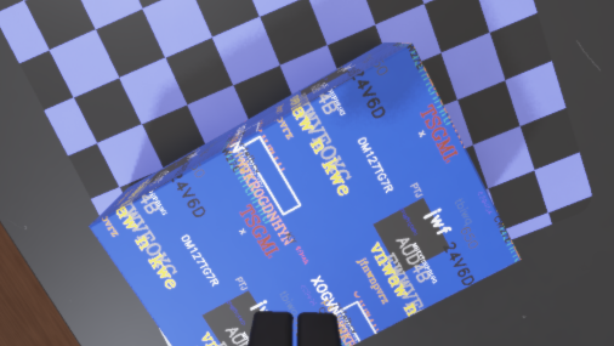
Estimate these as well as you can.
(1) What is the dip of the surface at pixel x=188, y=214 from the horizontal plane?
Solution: 0 deg.
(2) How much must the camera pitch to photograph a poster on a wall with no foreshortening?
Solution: 75 deg.
